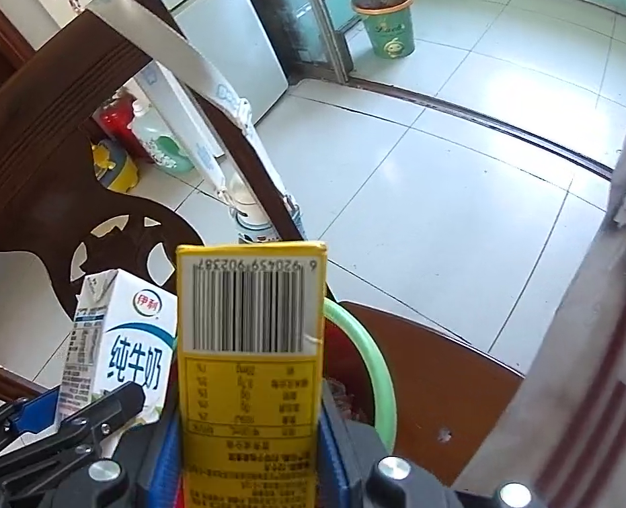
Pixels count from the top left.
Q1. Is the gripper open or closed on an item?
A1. Closed

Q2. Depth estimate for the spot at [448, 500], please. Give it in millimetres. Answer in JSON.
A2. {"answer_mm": 72}

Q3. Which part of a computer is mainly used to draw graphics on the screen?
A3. The graphics card (GPU)

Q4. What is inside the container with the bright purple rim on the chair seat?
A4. The container's rim is light green, not purple, and its contents are hard to make out.

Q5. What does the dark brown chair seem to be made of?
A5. Dark, polished wood

